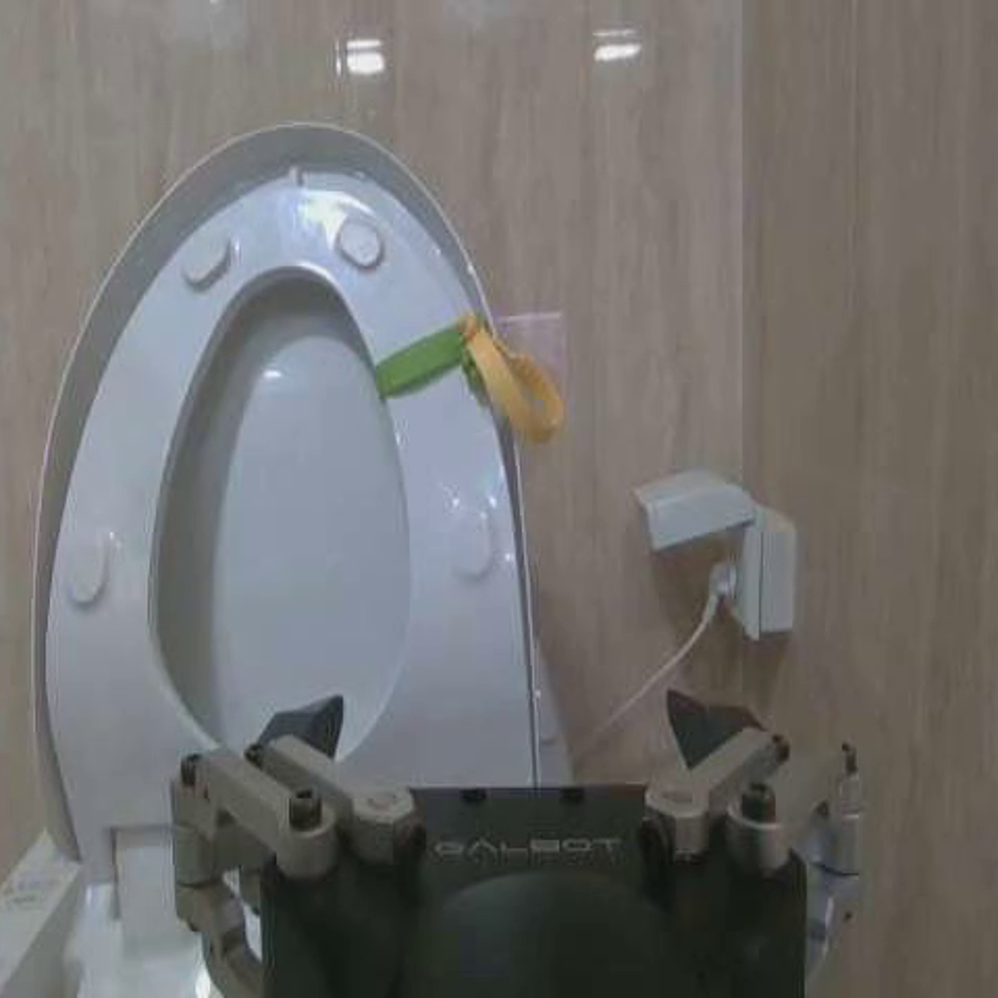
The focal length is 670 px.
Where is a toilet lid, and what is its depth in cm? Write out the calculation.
Position in the image: (271, 539)
Edge pixels: (38, 516), (515, 473)
Apparent span = √((515 - 38)² + (516 - 473)²) = 479 px
Physical span ≈ 36.6 cm
Depth = focal length · physical span / apparent span = 670 · 36.6 / 479 = 51.2 cm
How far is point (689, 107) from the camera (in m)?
0.790
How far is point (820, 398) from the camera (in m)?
0.710
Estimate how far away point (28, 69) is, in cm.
80.2
